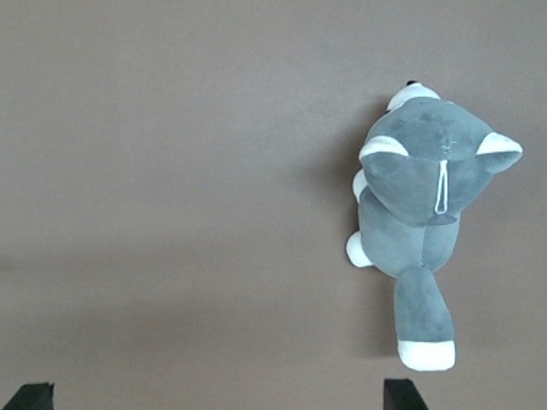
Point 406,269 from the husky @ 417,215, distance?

6.9 cm

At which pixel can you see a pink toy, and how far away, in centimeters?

I don't see any pink toy in this image.

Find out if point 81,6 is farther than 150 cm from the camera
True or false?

false

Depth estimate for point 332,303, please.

63.6 cm

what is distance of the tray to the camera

I can't find the tray in this picture.

